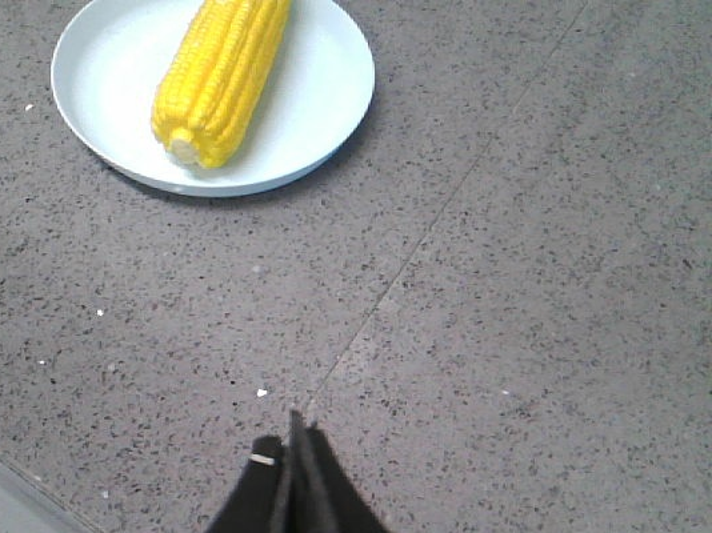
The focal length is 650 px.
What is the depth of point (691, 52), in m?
0.437
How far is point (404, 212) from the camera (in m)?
0.358
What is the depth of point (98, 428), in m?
0.290
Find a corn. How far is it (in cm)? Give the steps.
Location: (207, 99)
Endpoints: (174, 57), (261, 91)
Apparent size = sqrt((261 - 174)^2 + (91 - 57)^2) = 93 px
True size: about 4.9 cm
Depth = focal length * true size / apparent size = 650 * 4.9 / 93 = 34.2 cm
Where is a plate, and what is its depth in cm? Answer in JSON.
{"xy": [115, 52], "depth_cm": 40.7}
